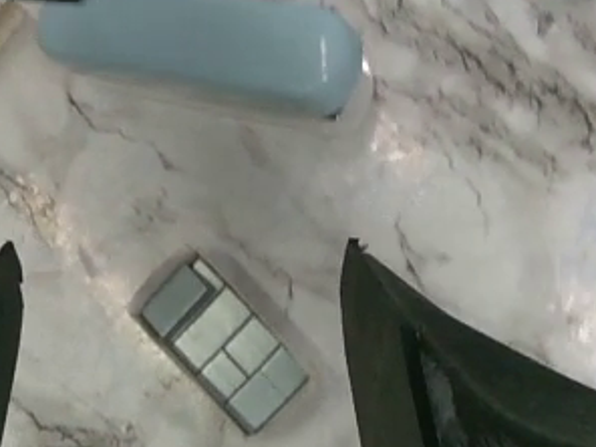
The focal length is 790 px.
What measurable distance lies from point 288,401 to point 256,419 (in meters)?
0.011

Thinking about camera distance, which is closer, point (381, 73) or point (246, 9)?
point (246, 9)

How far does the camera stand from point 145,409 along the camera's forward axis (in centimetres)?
26.3

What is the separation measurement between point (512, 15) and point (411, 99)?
4.1cm

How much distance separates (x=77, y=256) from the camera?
10.67 inches

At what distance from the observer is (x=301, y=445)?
25.4 cm

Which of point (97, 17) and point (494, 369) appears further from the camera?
point (97, 17)

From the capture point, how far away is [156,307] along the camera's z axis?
255 mm

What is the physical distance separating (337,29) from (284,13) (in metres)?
0.015

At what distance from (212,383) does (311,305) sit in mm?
40

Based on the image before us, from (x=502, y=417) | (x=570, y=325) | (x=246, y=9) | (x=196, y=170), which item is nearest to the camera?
(x=502, y=417)

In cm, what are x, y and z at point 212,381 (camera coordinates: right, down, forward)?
(-2.8, 5.0, 25.4)

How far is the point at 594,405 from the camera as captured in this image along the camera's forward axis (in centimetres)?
8.2

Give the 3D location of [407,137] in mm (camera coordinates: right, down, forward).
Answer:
(35, -28, 257)

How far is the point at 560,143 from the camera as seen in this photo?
24.9 centimetres

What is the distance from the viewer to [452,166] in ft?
0.832

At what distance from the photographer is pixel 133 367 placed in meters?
0.264
